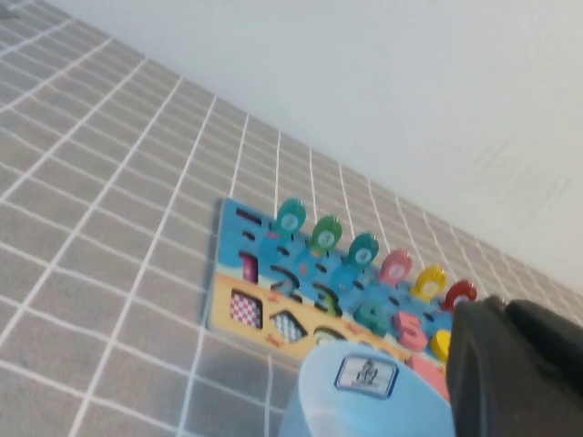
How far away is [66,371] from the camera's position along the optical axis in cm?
26.8

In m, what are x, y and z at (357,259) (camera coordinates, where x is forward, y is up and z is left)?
(0.510, -0.033, -0.060)

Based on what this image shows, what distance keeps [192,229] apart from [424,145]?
45.1 centimetres

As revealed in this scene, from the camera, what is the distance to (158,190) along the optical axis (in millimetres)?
458

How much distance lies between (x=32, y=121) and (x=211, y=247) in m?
0.177

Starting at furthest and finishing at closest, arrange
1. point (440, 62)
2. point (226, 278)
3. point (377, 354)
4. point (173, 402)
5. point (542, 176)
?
point (542, 176) → point (440, 62) → point (226, 278) → point (377, 354) → point (173, 402)

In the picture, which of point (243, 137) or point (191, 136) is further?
point (243, 137)

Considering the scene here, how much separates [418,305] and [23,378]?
0.359m

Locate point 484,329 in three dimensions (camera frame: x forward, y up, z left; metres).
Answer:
(0.098, -0.018, -0.034)

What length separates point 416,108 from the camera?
0.756m

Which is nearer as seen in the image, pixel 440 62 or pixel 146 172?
pixel 146 172

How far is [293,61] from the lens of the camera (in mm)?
729

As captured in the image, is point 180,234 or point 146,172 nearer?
point 180,234

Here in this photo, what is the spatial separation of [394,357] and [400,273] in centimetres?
11.3

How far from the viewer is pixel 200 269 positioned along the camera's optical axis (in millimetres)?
396

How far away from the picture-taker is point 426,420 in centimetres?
33.3

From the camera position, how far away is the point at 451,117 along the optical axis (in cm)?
76.2

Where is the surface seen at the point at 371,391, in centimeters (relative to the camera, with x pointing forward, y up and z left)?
(34.2, -10.3, -4.8)

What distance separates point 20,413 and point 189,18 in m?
0.579

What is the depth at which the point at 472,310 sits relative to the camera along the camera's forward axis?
10.8 cm

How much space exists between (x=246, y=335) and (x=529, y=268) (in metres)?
0.634

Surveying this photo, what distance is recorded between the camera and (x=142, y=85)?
0.639 metres

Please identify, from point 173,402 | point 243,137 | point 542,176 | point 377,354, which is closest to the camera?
point 173,402
